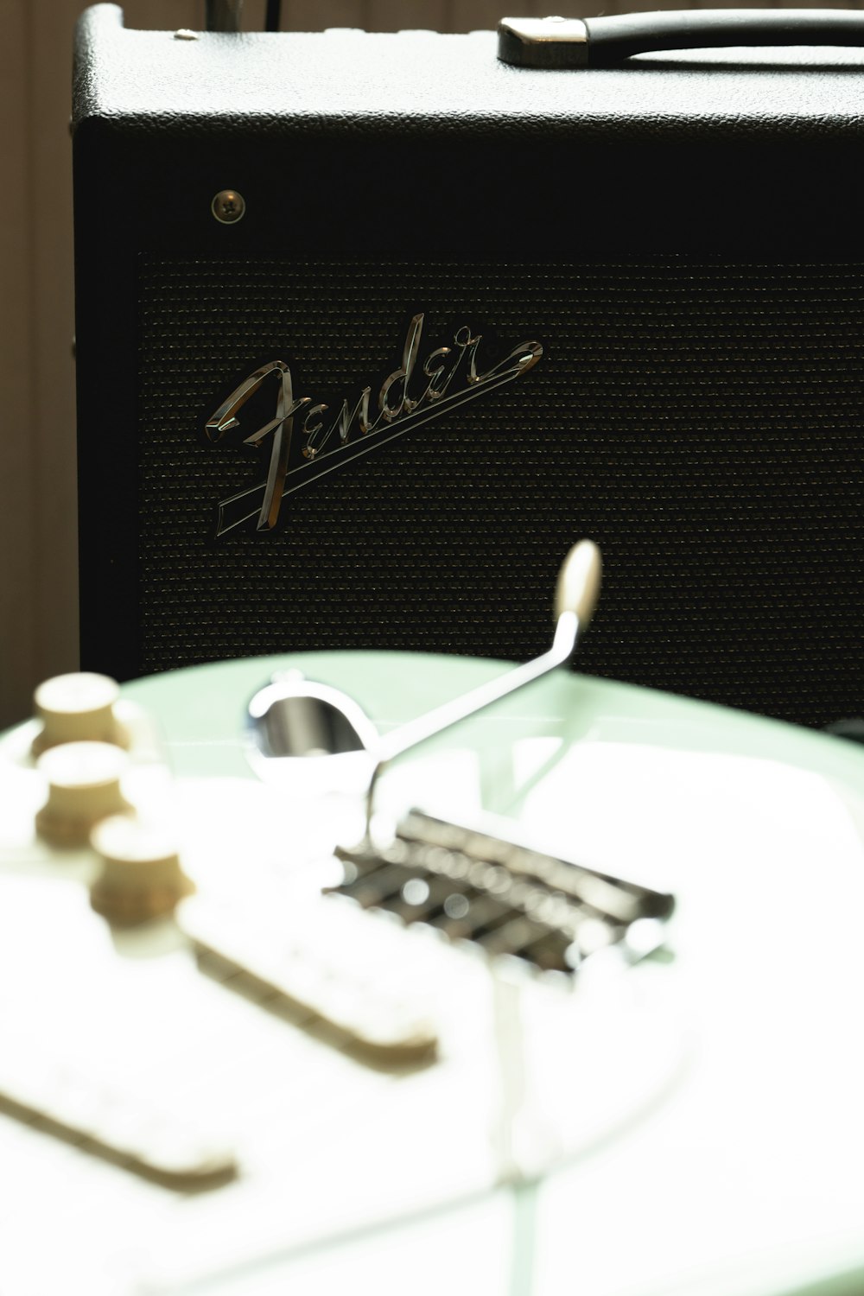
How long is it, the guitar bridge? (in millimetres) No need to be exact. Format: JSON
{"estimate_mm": 82}
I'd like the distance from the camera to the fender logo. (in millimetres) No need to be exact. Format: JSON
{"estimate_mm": 815}
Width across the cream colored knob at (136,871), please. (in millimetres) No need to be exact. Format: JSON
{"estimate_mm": 26}
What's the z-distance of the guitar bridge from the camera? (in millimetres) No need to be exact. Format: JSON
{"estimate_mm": 536}
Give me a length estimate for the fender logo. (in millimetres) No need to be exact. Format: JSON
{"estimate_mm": 132}
